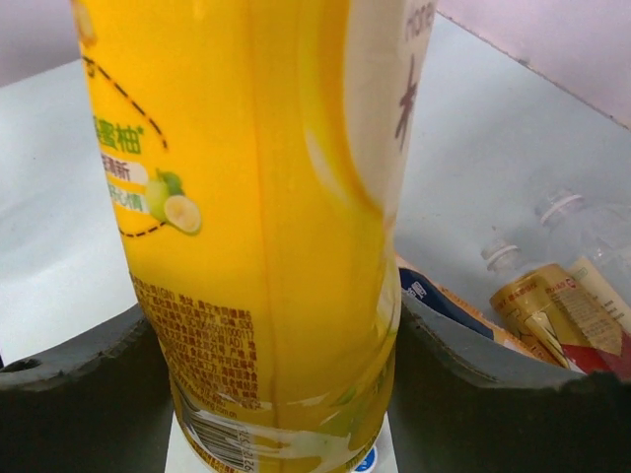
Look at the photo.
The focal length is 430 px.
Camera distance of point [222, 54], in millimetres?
Roughly 61 mm.
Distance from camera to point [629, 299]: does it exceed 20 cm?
Yes.
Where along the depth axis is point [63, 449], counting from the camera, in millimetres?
About 63 mm.
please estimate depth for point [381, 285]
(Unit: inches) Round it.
Roughly 4 in from the viewpoint.
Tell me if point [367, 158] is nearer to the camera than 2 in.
No.
